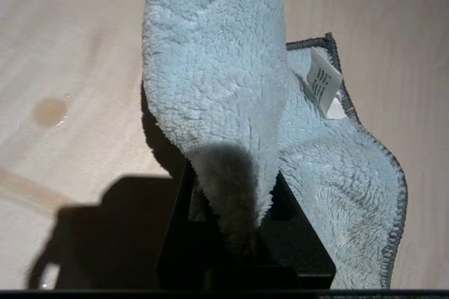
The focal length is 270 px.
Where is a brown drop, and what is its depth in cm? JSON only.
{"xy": [50, 111], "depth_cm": 12.3}
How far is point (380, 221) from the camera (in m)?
0.135
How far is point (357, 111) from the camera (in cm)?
16.4
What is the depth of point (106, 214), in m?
0.120
